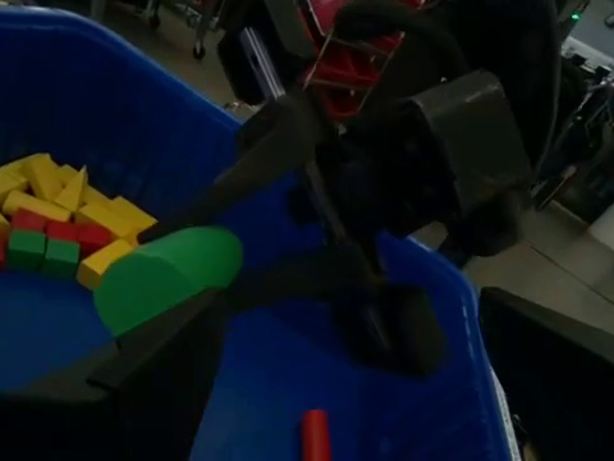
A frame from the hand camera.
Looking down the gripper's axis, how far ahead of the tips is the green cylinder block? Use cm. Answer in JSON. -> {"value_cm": 3.2}
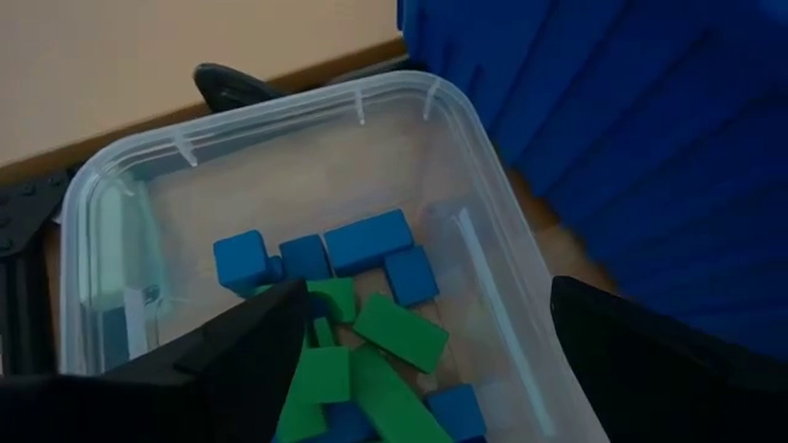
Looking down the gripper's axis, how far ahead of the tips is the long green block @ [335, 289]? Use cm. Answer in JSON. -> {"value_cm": 13.1}
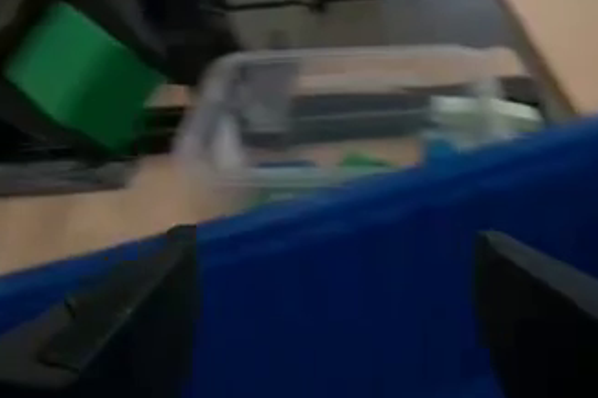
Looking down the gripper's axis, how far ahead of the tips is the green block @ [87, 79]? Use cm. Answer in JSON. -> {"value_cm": 7.3}
